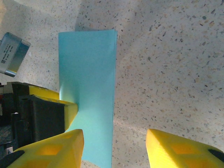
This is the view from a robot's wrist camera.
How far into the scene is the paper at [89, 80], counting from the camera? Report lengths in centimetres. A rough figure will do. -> It's roughly 20 centimetres from the lens.
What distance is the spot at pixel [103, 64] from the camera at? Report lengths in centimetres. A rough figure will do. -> The depth is 18 centimetres.
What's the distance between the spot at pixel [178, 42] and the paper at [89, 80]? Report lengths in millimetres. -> Close to 121 millimetres.
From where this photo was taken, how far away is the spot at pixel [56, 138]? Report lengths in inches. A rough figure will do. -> Looks like 3 inches.
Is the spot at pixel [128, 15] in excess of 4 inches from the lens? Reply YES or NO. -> YES
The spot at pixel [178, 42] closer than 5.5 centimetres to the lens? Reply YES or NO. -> NO
